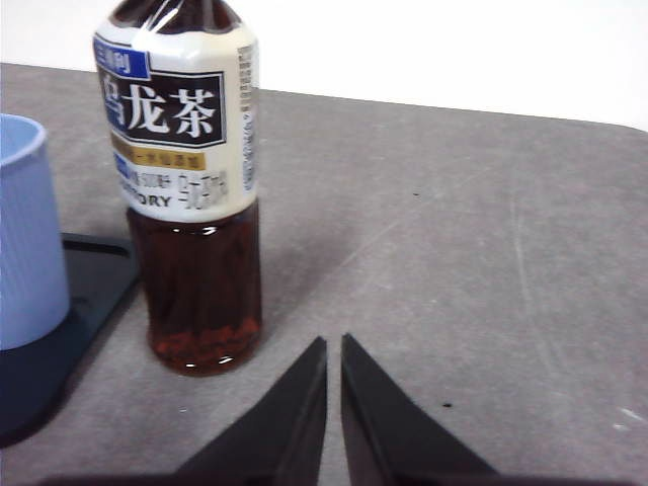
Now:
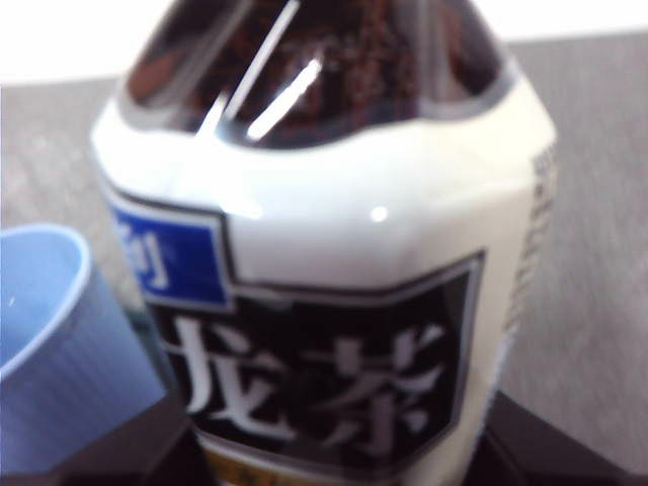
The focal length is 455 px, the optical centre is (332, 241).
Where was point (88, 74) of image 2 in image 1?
out of view
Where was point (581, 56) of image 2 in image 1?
[390, 111]
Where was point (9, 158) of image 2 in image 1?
out of view
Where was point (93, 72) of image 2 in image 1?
out of view
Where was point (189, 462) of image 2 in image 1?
on the gripper
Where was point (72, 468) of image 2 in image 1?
on the gripper
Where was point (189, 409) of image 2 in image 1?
on the gripper
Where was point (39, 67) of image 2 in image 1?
out of view
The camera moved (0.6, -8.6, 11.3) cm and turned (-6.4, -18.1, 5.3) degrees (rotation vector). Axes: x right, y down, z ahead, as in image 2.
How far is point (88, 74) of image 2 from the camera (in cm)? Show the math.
Same point in image 1: out of view, so can't triangulate
Depth by eye ≈ 65.2 cm
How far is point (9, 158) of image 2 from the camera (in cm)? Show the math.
Same point in image 1: out of view, so can't triangulate
Depth by eye ≈ 51.9 cm
